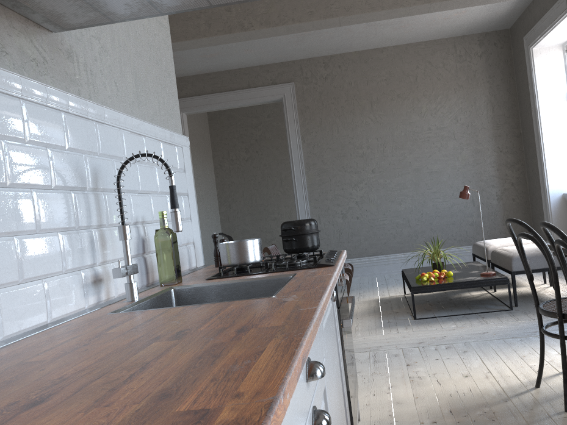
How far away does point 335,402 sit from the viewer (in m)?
1.59

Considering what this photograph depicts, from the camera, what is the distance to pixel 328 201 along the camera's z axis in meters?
7.95

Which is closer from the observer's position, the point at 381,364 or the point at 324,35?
the point at 381,364

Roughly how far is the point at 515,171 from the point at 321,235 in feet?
9.61

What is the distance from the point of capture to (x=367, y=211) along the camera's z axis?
310 inches

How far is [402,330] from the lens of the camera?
4379 mm

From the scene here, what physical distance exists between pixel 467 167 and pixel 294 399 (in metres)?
7.30

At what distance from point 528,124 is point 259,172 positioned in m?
5.06

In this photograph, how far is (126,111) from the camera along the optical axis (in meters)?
2.19

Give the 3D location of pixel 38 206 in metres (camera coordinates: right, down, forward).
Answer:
(-0.65, -0.02, 1.47)

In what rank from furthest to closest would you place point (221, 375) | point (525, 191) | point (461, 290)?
point (525, 191) > point (461, 290) > point (221, 375)

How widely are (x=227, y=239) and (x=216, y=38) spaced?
233 inches

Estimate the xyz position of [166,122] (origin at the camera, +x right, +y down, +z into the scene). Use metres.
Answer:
(-0.56, -0.43, 2.63)

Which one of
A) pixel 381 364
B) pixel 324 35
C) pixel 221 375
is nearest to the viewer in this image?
pixel 221 375

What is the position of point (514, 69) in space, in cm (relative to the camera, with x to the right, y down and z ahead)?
(328, -204, 751)

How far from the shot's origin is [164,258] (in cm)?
205

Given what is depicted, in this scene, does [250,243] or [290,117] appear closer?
[250,243]

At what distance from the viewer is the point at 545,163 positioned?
262 inches

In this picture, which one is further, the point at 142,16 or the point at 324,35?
the point at 324,35

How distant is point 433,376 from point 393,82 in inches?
215

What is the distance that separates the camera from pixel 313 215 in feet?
26.2

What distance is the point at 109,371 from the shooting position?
879 mm

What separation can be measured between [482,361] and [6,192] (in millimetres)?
2934
